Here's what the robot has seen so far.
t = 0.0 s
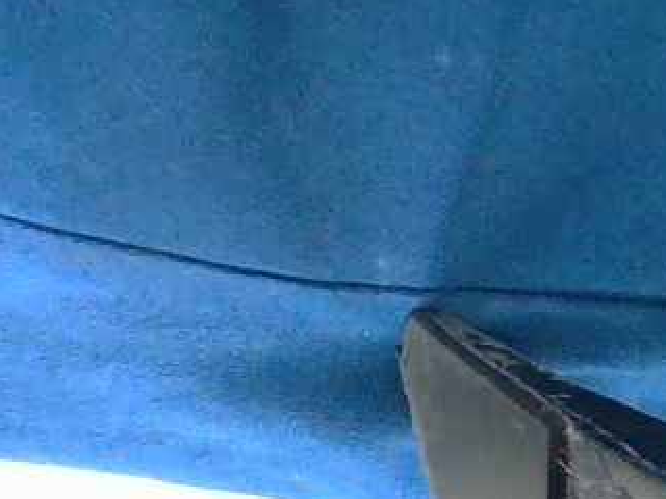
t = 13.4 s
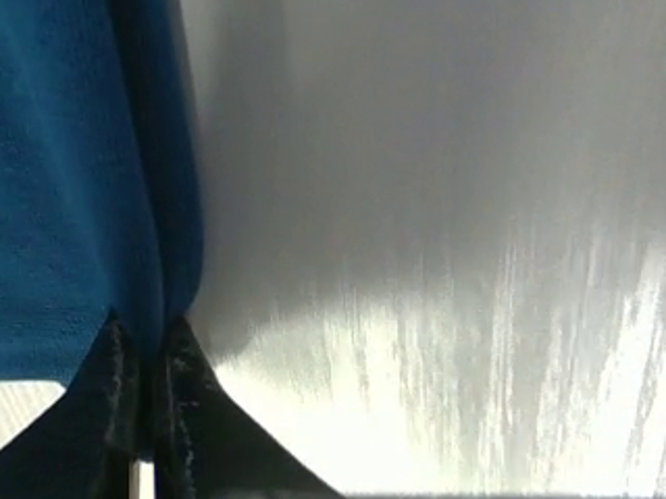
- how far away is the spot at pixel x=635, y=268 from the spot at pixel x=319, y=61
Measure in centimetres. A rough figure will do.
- 4 cm
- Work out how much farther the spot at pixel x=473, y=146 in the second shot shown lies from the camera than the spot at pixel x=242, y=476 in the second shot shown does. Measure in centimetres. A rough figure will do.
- 2 cm
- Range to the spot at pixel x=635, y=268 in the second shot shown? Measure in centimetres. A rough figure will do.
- 11 cm
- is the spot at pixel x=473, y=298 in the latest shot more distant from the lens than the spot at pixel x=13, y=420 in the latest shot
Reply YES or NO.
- NO
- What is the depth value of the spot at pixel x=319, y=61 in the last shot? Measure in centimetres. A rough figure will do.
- 10 cm
